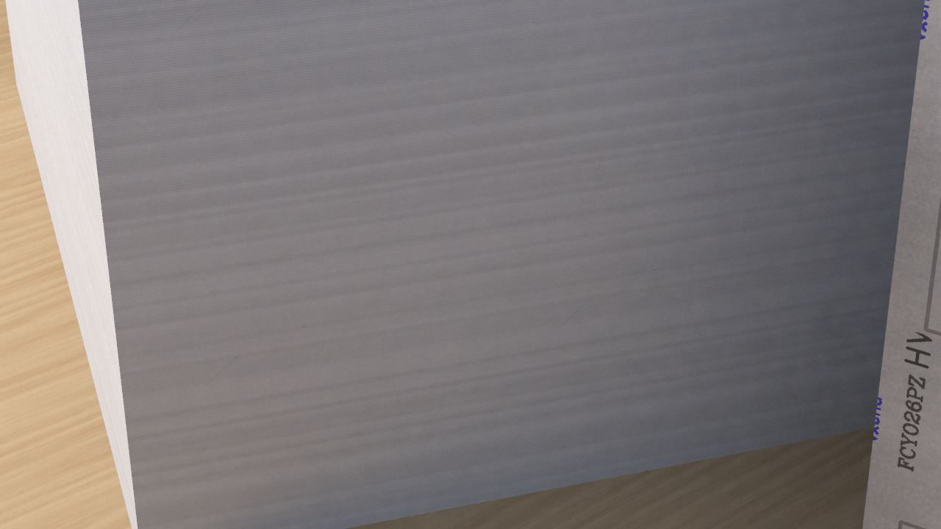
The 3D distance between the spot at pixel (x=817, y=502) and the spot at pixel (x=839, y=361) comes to 3.8 centimeters.
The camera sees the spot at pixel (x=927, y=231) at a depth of 38.5 centimeters.
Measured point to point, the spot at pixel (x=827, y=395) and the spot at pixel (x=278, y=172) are 16.3 centimeters apart.
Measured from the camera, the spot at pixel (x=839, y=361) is 48.2 centimeters away.
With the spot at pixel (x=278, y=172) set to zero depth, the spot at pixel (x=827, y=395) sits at 7.8 centimeters.
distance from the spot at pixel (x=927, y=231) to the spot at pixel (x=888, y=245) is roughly 8.5 centimeters
